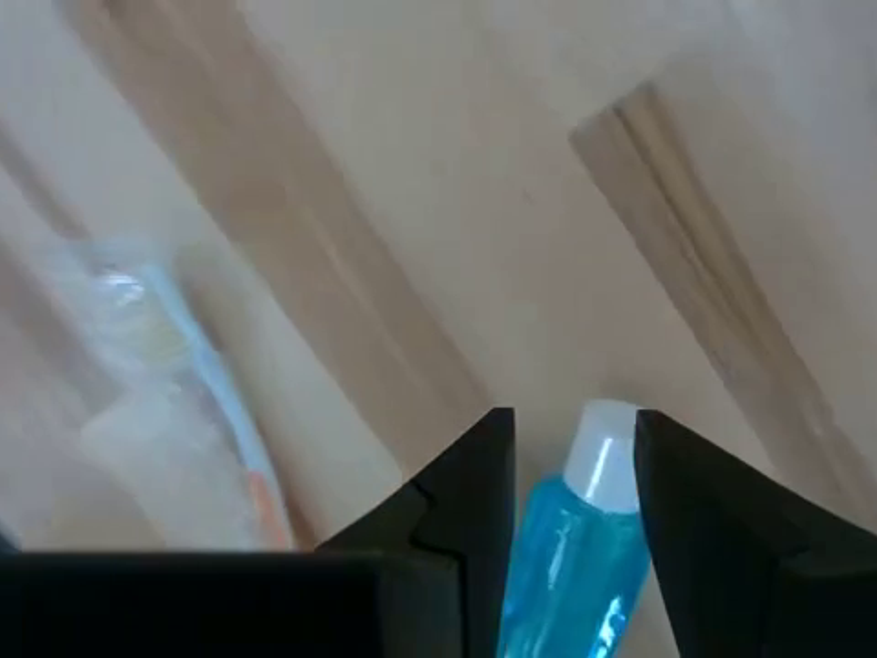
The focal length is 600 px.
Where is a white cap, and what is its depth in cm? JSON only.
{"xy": [598, 468], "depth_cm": 14.7}
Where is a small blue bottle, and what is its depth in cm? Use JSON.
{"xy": [578, 573], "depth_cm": 15.6}
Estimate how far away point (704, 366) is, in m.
0.151
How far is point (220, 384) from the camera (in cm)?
17.5
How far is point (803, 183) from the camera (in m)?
0.135
